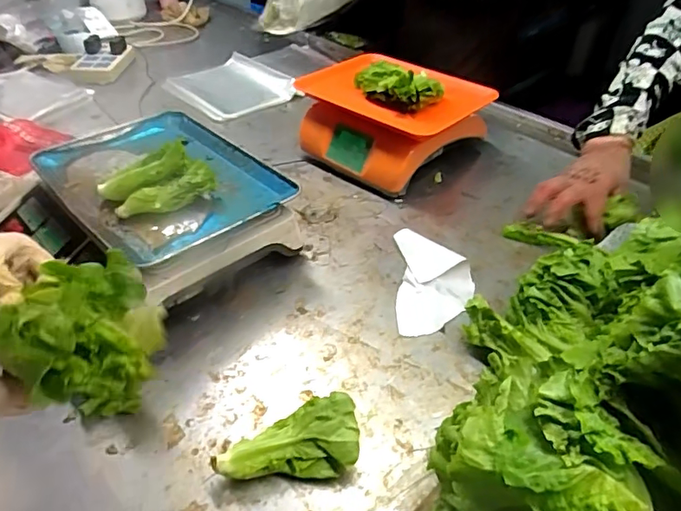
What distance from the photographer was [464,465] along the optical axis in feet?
1.27

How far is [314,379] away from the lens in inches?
22.69

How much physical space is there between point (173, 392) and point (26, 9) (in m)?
1.25

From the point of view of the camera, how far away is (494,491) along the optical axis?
38.8 centimetres

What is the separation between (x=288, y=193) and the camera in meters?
0.66

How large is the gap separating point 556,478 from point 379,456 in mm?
185

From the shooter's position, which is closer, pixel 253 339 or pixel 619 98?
pixel 253 339

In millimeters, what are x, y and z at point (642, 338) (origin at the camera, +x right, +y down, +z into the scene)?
(210, 58, 361)

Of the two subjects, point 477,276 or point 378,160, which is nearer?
point 477,276

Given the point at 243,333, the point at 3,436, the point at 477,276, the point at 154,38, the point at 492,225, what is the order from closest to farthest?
1. the point at 3,436
2. the point at 243,333
3. the point at 477,276
4. the point at 492,225
5. the point at 154,38

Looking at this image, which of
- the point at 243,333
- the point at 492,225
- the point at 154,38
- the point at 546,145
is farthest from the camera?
the point at 154,38

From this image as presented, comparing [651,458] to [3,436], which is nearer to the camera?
[651,458]

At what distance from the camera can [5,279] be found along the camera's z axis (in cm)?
40.4

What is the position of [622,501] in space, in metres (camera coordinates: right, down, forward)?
(0.193, 0.168, 0.355)

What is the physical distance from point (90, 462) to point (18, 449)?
74 millimetres

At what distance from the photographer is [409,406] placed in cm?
54.9

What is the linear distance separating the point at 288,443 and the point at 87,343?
0.21 m

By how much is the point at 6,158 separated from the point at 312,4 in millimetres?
711

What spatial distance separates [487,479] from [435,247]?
1.286ft

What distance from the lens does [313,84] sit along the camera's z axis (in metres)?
0.93

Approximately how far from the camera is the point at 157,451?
508mm

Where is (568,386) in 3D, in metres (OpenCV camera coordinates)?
(0.169, 0.097, 0.385)

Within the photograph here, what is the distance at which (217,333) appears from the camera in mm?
624
